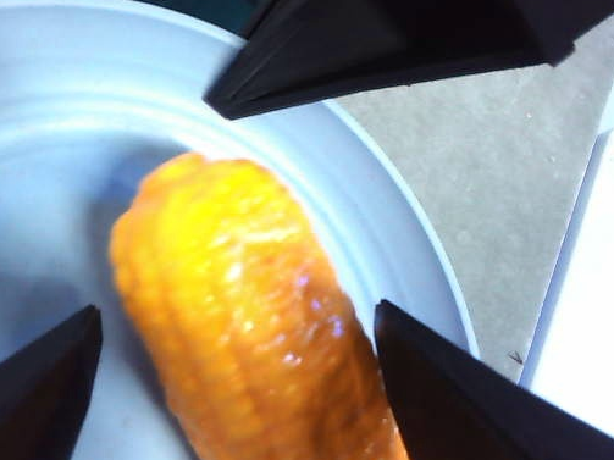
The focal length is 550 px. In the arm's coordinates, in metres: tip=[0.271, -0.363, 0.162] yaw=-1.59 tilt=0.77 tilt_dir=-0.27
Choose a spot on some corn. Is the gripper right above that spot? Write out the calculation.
Corn: pixel (239, 311)
Spot straight below the gripper: (244, 318)
Error right in the image ≈ -0.003 m
Error up in the image ≈ 0.001 m
Image right, in the arm's axes = (cos(yaw), sin(yaw)) = (cos(-1.59), sin(-1.59)) = (-0.019, -1.000)
Image up, in the arm's axes = (-sin(yaw), cos(yaw)) = (1.000, -0.019)
Move = error right · image right + error up · image up = -0.003 · (-0.019, -1.000) + 0.001 · (1.000, -0.019) = (0.001, 0.003) m
Target = tip + move = (0.271, -0.363) + (0.001, 0.003) = (0.272, -0.360) m
Length of the move = √(0.001² + 0.003²) = 0.003 m
Lined up (within 0.02 m)? 0.003 < 0.02, so yes
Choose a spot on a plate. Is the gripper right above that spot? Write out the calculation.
Plate: pixel (9, 117)
Spot straight below the gripper: (244, 318)
Error right in the image ≈ -0.062 m
Error up in the image ≈ 0.059 m
Image right, in the arm's axes = (cos(yaw), sin(yaw)) = (cos(-1.59), sin(-1.59)) = (-0.019, -1.000)
Image up, in the arm's axes = (-sin(yaw), cos(yaw)) = (1.000, -0.019)
Move = error right · image right + error up · image up = -0.062 · (-0.019, -1.000) + 0.059 · (1.000, -0.019) = (0.060, 0.061) m
Target = tip + move = (0.271, -0.363) + (0.060, 0.061) = (0.331, -0.302) m
Length of the move = √(0.060² + 0.061²) = 0.086 m
Lined up (within 0.02 m)? 0.086 ≥ 0.02, so no
